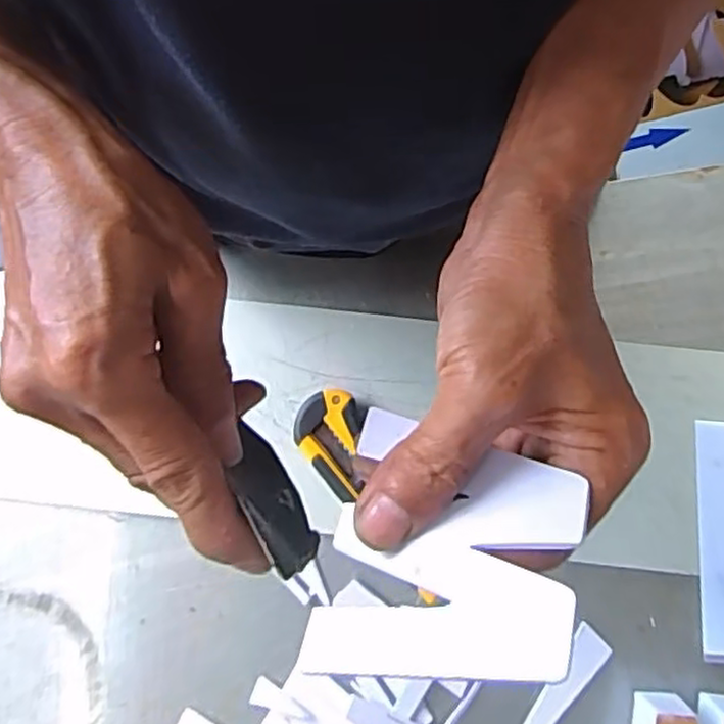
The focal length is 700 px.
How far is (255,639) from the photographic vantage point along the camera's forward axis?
1.501 feet

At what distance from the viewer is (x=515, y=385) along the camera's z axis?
20.9 cm

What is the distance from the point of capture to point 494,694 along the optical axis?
43.4 centimetres

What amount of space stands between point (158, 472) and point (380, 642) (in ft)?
0.279

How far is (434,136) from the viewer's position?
0.959 feet

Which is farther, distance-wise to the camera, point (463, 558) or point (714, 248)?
point (714, 248)

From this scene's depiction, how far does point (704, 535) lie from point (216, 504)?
0.326 metres

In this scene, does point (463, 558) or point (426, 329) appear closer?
point (463, 558)

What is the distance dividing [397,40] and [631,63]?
0.092 meters

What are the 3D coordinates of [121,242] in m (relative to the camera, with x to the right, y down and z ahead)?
(-0.074, -0.039, 0.225)

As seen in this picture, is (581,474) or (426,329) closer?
(581,474)

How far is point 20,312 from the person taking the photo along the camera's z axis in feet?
0.761

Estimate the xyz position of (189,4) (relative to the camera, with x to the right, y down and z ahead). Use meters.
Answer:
(-0.058, -0.121, 0.226)

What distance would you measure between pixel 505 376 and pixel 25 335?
0.490 ft

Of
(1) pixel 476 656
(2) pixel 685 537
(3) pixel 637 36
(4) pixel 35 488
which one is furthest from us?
(4) pixel 35 488

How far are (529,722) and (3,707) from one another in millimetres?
302

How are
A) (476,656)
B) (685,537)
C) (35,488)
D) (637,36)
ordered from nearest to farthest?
(476,656) < (637,36) < (685,537) < (35,488)

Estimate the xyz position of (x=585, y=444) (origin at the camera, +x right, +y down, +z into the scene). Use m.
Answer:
(0.073, 0.025, 0.225)

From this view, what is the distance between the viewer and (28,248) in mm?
230

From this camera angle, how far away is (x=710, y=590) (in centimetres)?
42.7

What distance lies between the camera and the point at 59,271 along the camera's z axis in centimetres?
22.4

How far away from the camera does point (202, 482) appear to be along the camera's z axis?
23.6 cm

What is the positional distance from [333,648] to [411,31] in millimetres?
215
